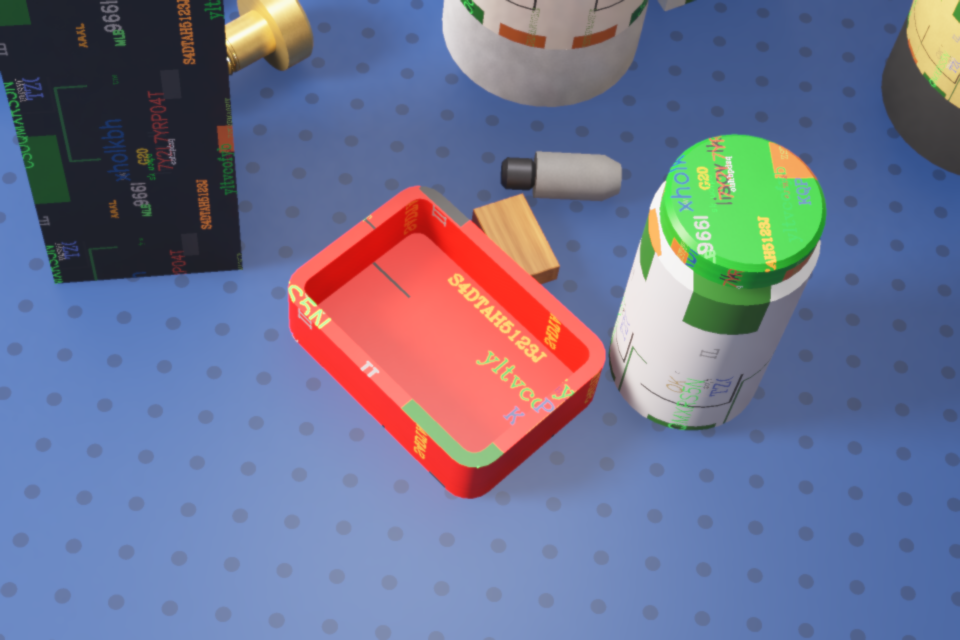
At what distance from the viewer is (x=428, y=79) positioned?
2.524ft

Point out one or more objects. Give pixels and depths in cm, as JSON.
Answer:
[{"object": "plug", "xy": [563, 176], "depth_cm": 72.8}, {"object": "tray", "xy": [444, 340], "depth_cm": 70.3}]

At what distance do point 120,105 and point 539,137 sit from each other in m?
0.21

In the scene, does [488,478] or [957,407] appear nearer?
[488,478]

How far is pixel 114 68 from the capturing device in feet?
1.94

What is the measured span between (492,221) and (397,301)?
2.05 inches

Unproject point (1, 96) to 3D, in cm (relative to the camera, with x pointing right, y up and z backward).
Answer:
(-20.3, 9.5, -74.7)

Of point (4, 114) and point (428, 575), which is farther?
point (4, 114)

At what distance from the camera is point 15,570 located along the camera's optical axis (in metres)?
0.65

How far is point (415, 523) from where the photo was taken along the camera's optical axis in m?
0.67

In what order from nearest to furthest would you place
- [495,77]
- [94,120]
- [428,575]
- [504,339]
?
[94,120], [428,575], [504,339], [495,77]

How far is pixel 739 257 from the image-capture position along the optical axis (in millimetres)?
588

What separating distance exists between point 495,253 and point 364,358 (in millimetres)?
70

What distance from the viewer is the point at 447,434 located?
2.145ft

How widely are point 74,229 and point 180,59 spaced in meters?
0.11

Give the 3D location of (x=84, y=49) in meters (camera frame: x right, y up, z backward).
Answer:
(-0.130, 0.089, -0.580)

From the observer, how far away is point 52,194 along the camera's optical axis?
2.130 ft

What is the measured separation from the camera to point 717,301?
1.977 ft
